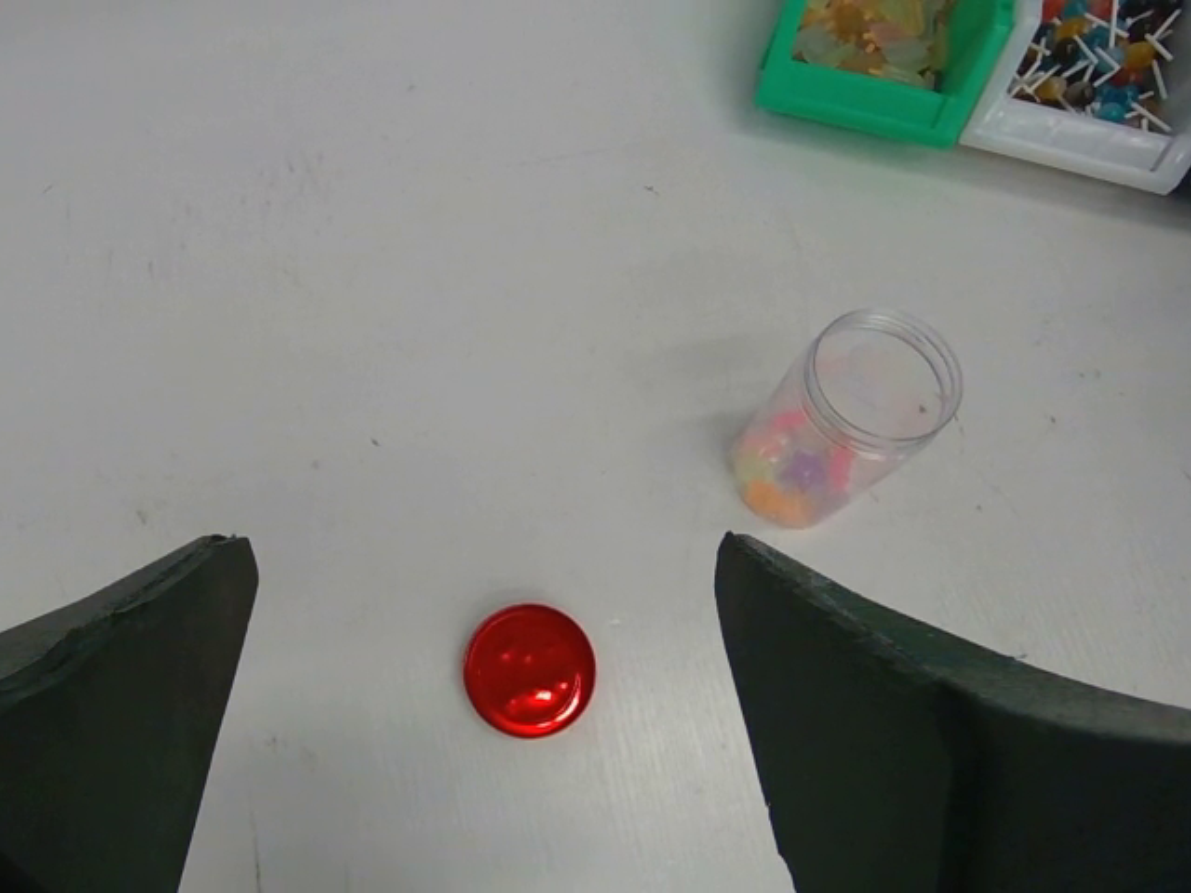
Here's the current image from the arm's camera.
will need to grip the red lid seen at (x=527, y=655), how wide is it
2.5 inches
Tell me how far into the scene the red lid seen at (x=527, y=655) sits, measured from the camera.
15.6 inches
